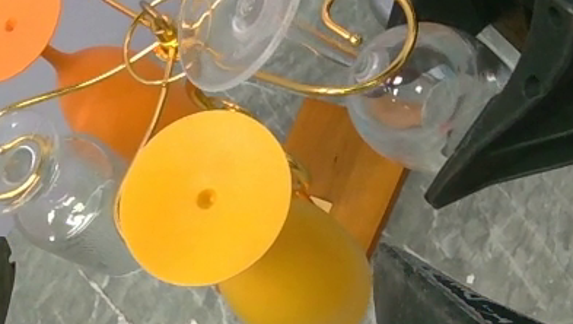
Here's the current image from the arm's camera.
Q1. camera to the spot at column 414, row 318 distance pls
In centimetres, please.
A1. approx. 12.1 cm

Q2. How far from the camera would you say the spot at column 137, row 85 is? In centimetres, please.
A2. approx. 40.6 cm

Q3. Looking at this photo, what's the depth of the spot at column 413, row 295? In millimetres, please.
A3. approx. 121 mm

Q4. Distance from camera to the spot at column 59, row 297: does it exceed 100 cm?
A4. no

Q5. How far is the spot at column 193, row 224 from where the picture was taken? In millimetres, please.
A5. approx. 254 mm

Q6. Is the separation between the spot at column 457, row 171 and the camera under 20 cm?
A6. no

